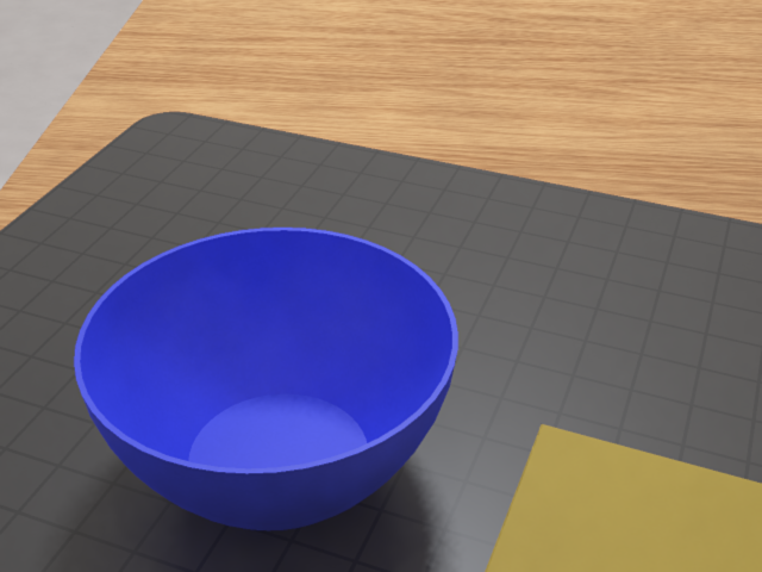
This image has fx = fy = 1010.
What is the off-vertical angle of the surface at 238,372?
38 deg
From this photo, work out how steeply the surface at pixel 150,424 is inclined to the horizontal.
55 deg
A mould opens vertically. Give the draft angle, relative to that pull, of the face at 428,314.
13 deg
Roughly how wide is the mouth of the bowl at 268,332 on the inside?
9 cm
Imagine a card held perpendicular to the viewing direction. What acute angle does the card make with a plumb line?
37 deg
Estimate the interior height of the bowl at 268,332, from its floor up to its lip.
5 cm
